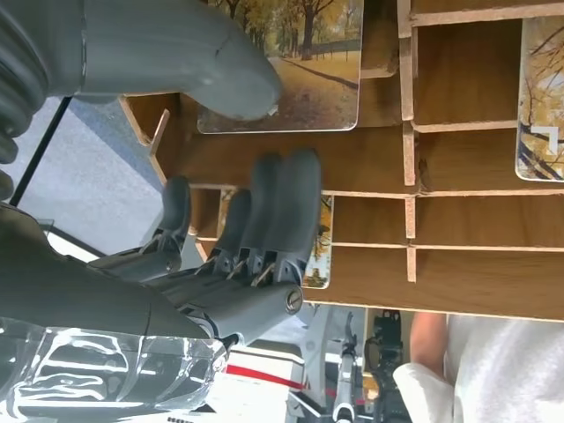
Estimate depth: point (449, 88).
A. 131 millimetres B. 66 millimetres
A

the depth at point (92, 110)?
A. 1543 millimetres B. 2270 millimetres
A

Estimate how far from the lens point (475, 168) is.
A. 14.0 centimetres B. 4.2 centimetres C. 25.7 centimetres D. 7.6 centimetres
A

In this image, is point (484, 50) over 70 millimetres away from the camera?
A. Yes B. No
A

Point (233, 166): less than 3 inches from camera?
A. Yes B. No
B

